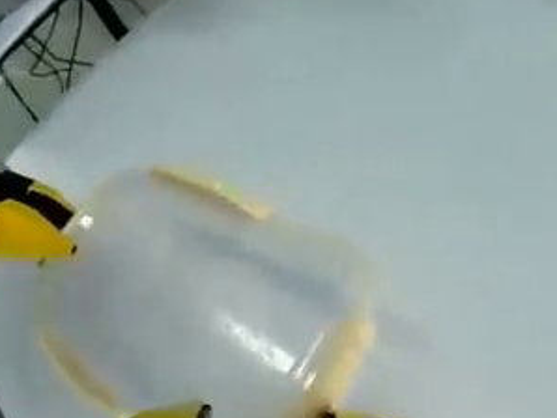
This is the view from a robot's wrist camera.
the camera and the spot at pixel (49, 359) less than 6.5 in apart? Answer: No.
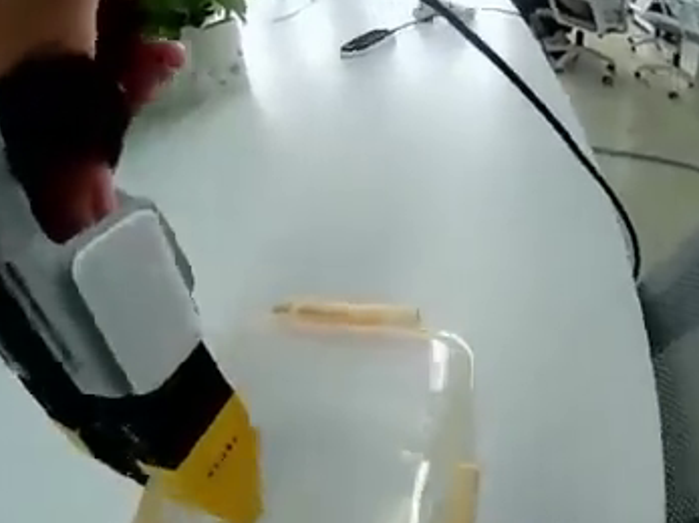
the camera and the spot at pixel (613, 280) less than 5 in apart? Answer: No.
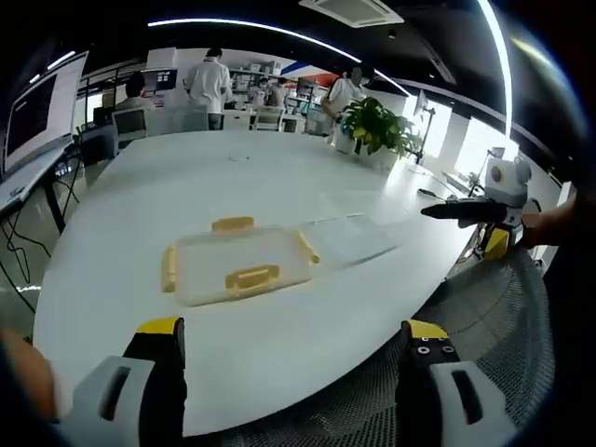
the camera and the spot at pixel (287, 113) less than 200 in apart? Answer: Yes.
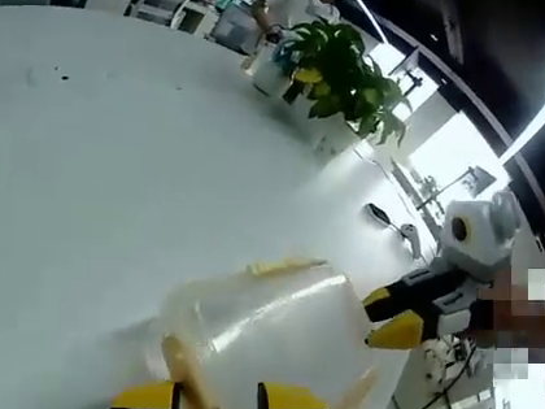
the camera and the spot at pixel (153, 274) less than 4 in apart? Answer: No.
